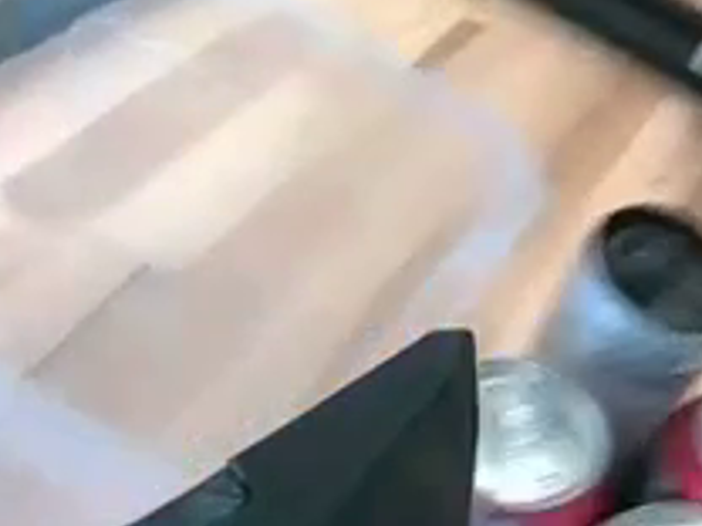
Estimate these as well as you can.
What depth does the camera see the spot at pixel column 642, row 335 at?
335 millimetres.

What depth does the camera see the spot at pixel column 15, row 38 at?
581 millimetres.

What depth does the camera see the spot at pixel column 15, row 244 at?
506 millimetres.

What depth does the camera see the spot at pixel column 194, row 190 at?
546 millimetres.

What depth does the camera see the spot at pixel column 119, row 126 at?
566 millimetres.

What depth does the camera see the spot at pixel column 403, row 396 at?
91 millimetres.

